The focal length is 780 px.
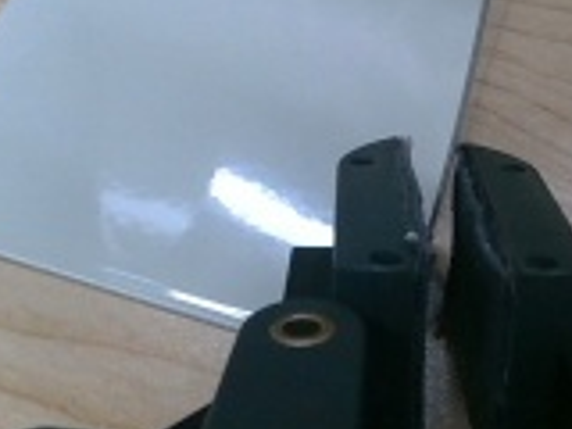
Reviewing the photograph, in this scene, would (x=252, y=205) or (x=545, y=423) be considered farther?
(x=252, y=205)

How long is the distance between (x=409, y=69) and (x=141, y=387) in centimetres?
6.6

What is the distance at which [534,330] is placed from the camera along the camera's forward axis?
0.237ft

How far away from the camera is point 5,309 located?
0.117 meters

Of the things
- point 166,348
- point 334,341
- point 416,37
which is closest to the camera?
point 334,341

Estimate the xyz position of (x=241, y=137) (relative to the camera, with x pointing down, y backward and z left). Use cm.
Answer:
(-1.3, -12.7, 0.7)

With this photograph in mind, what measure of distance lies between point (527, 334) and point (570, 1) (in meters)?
0.085

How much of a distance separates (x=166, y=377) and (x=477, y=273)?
0.049 m

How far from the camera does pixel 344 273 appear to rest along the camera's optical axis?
75mm

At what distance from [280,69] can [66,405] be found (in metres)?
0.063

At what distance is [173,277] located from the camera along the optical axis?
11.6cm

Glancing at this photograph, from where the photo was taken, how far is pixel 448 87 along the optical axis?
0.128 meters

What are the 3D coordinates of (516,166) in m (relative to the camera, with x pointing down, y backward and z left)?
(-0.006, -0.092, -0.028)

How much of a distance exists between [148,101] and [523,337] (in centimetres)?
8.1

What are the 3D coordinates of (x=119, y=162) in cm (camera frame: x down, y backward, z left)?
(-0.8, -12.7, 2.6)

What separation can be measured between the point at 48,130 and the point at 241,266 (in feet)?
0.137

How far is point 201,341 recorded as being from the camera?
111 mm

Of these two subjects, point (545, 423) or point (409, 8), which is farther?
point (409, 8)

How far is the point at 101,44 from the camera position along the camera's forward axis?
0.457 feet

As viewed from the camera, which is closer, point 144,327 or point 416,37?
point 144,327

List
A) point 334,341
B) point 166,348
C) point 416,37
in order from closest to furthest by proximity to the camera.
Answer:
1. point 334,341
2. point 166,348
3. point 416,37

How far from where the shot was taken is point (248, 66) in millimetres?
134

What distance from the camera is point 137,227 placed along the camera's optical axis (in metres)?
0.121
